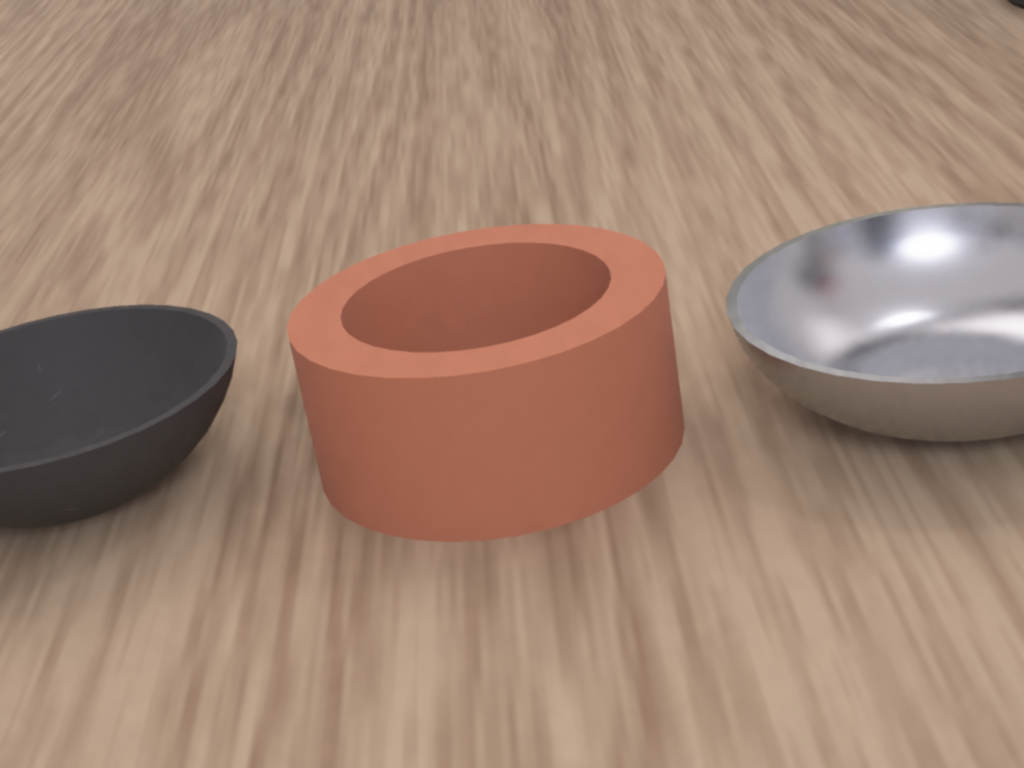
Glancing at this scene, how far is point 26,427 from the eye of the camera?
20.73 inches

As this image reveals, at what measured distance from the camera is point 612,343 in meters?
0.43

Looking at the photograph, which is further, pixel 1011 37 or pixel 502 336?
pixel 1011 37

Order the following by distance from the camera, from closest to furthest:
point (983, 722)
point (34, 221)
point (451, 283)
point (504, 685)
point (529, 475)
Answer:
1. point (983, 722)
2. point (504, 685)
3. point (529, 475)
4. point (451, 283)
5. point (34, 221)

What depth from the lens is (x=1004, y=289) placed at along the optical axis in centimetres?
49.8

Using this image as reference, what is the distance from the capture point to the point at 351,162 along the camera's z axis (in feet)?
2.50

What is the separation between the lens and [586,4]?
0.98 m

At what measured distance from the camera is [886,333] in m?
0.50

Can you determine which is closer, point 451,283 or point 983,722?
point 983,722

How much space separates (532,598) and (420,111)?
1.510 feet

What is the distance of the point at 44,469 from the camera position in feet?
1.44

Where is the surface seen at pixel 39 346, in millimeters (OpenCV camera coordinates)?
(-152, -12, 536)

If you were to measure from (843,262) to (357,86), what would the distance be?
17.33 inches

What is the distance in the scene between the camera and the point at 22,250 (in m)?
0.72

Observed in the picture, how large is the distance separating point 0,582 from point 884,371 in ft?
0.84

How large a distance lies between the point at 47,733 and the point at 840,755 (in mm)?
181

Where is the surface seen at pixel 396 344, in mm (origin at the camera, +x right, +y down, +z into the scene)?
(-34, -12, 497)

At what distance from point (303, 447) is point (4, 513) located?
0.09m

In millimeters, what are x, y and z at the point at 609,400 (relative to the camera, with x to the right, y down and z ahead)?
(25, 4, 430)

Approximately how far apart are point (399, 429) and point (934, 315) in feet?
0.58

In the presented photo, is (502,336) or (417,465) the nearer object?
(417,465)

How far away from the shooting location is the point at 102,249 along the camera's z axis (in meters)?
0.70

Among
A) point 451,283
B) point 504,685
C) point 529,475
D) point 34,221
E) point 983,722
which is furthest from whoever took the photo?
point 34,221
